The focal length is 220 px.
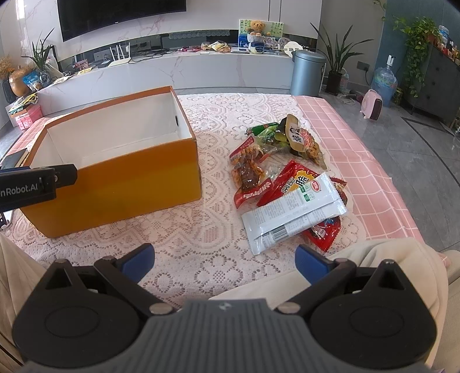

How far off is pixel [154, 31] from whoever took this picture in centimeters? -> 148.0
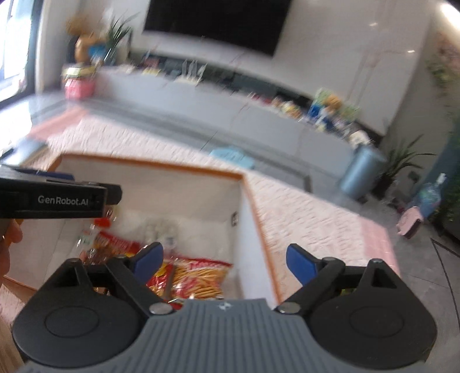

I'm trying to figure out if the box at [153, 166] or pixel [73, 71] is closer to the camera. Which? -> box at [153, 166]
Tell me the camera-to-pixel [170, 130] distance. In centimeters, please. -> 154.4
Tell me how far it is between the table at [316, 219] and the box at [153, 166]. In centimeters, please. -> 38.4
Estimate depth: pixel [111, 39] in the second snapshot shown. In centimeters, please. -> 151.5
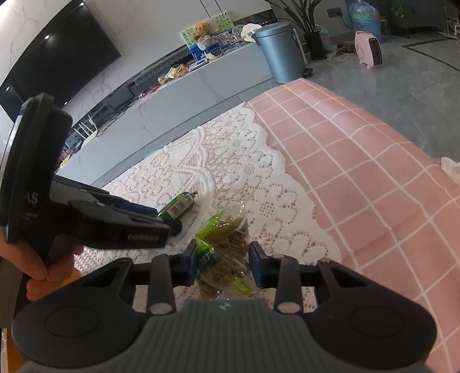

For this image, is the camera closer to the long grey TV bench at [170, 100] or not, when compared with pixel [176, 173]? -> no
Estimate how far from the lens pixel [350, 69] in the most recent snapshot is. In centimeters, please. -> 112.0
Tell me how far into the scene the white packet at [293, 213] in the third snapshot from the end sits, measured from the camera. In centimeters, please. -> 27.8
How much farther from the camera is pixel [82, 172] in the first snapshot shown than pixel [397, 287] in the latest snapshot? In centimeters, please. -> 11.8
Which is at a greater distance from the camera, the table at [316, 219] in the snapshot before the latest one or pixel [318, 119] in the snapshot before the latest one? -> pixel [318, 119] in the snapshot before the latest one
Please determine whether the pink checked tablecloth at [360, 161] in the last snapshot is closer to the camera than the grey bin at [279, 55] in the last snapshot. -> yes
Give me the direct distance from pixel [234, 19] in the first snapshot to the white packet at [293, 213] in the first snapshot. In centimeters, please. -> 190.8
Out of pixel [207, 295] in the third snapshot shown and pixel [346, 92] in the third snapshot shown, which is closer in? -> pixel [207, 295] in the third snapshot shown
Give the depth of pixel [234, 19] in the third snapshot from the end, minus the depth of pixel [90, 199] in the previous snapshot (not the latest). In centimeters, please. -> 136.5
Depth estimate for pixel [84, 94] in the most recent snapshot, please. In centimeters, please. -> 139.1
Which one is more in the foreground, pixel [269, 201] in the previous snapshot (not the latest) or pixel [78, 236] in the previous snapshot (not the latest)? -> pixel [78, 236] in the previous snapshot (not the latest)
